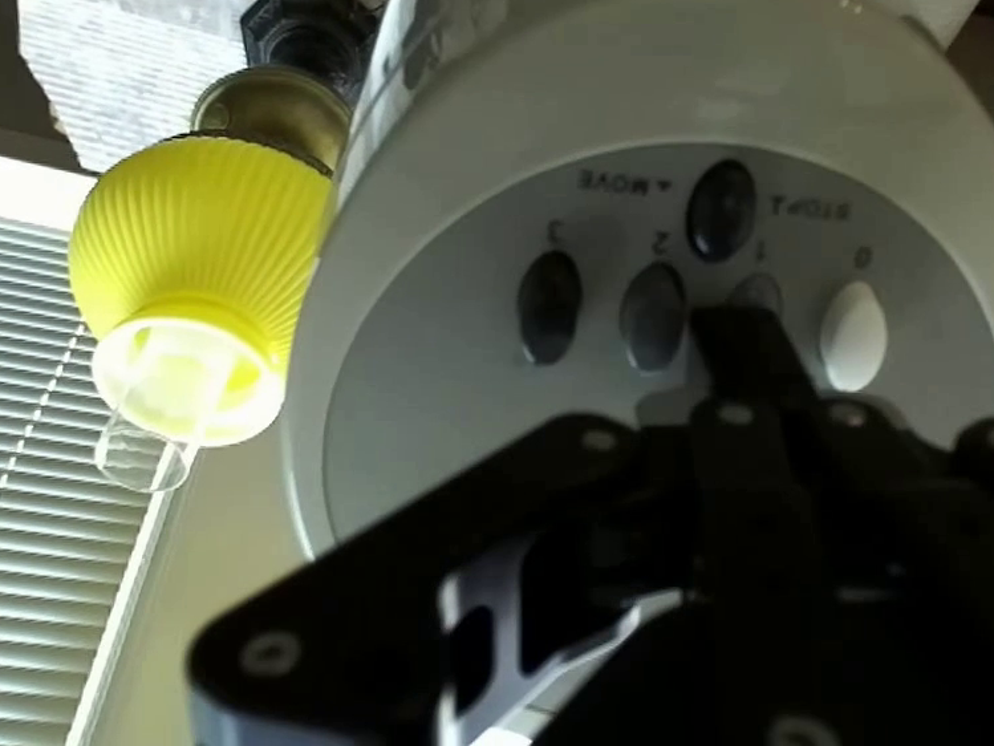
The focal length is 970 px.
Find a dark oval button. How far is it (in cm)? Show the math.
Pixel: (721, 211)
Edges: (721, 161), (721, 260)
Span in the image = 260 − 161 = 99 px
Real span ≈ 1.7 cm
Distance = focal length × real span / span in the image = 970 × 1.7 / 99 = 16.7 cm
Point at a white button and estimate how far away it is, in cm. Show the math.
Pixel: (853, 337)
Edges: (819, 336), (887, 336)
Span in the image = 887 − 819 = 68 px
Real span ≈ 1.1 cm
Distance = focal length × real span / span in the image = 970 × 1.1 / 68 = 15.7 cm
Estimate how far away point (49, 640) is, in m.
0.784
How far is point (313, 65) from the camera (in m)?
0.838
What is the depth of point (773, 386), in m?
0.138
